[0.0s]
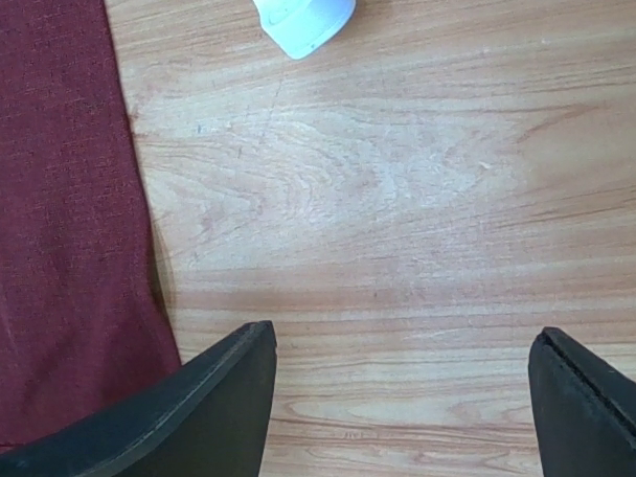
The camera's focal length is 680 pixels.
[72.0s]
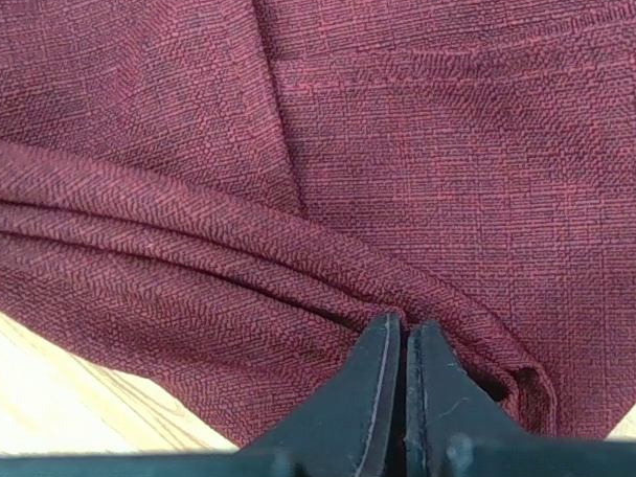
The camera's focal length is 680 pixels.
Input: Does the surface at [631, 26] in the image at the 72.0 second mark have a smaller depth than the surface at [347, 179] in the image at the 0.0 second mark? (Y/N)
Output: Y
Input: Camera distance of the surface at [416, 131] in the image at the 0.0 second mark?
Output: 23.9 centimetres
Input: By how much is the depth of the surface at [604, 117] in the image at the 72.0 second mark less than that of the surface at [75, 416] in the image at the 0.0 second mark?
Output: 21.8 centimetres
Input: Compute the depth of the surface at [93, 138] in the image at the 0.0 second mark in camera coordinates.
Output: 30.4 centimetres
